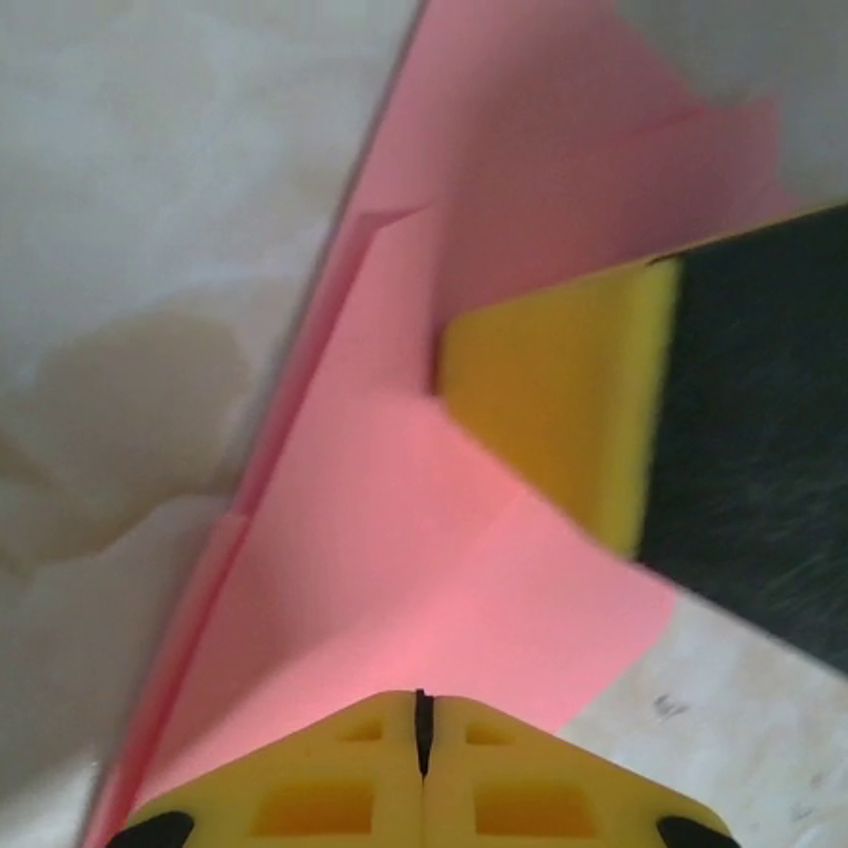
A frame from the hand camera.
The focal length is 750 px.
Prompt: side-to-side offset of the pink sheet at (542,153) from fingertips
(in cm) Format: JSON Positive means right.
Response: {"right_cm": 1.9}

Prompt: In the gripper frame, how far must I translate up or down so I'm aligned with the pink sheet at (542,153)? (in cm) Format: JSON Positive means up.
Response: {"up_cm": 6.4}

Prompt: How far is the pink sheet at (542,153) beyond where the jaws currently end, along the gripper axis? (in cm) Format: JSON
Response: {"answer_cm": 6.2}

